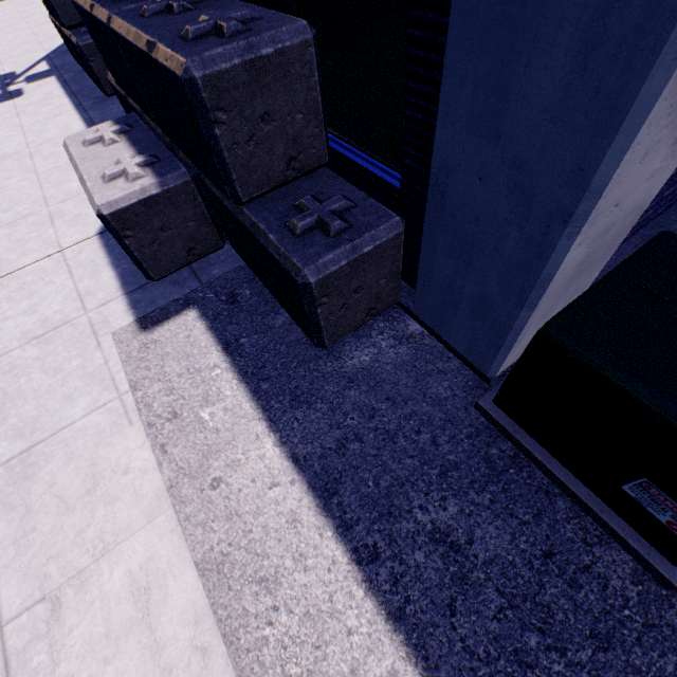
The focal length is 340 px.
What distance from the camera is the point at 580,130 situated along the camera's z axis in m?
1.38

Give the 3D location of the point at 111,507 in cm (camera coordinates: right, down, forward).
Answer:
(-185, 137, 276)

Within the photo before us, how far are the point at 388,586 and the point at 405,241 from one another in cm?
271

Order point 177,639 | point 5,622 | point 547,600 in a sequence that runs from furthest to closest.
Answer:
point 5,622 → point 177,639 → point 547,600

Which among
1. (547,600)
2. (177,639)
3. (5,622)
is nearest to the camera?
(547,600)

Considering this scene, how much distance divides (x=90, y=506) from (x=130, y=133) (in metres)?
3.93

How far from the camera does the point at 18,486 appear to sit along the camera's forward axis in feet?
9.61

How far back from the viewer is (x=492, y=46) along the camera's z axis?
148 cm

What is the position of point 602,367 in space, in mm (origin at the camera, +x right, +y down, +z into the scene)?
(1358, 150, 1742)

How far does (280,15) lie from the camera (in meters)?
2.40

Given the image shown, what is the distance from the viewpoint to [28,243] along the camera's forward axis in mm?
4574

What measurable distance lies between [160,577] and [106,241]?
402cm

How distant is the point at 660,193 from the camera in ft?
10.0

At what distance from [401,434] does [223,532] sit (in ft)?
5.00

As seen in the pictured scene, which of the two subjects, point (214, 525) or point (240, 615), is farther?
point (214, 525)

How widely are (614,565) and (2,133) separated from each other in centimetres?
1130

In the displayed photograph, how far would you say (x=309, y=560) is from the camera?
233 cm

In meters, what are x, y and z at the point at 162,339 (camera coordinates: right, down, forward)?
(-1.86, 0.01, 3.58)

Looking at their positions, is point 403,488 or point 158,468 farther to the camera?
point 158,468

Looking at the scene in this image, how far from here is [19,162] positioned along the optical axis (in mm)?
6047

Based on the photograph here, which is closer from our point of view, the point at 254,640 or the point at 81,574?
the point at 254,640

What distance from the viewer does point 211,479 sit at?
2703 mm

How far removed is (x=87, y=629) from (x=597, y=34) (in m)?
4.18
